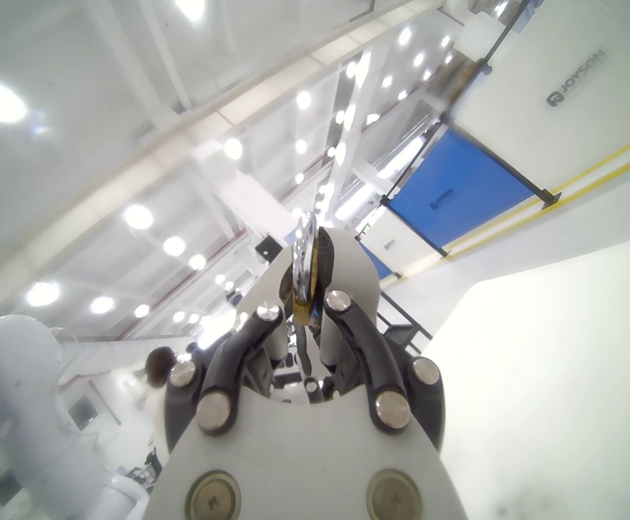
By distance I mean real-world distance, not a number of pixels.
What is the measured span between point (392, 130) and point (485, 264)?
5.86 meters

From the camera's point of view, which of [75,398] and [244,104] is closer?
[244,104]

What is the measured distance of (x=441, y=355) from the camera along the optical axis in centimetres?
51.0

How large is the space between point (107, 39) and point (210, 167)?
69.40 inches

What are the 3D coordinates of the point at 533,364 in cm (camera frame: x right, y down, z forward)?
(30.7, 15.8, 30.7)

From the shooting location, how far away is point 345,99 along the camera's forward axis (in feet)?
17.34

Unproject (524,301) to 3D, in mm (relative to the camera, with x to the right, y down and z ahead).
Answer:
(388, 94, 413)

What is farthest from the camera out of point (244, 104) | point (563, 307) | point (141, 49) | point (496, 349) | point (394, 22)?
point (394, 22)

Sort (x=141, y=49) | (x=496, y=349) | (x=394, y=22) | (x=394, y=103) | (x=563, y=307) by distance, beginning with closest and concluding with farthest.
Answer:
(x=563, y=307)
(x=496, y=349)
(x=141, y=49)
(x=394, y=22)
(x=394, y=103)

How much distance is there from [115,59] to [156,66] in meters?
0.46

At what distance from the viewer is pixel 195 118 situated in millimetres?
3396

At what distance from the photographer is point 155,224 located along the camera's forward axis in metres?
4.21

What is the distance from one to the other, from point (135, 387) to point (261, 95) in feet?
22.97

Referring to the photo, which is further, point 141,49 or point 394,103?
point 394,103

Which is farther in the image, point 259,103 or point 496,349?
point 259,103

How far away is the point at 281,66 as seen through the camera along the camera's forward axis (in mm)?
3725

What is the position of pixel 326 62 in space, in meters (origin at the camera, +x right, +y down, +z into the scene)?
(0.233, -3.114, 3.808)

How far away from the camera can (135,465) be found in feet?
14.73

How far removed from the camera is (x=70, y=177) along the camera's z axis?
2.88 m

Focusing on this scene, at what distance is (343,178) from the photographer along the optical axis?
6.62 m

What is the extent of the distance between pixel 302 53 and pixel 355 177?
375.8 cm

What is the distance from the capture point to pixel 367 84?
476.7 cm

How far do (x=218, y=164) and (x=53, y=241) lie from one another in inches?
91.58
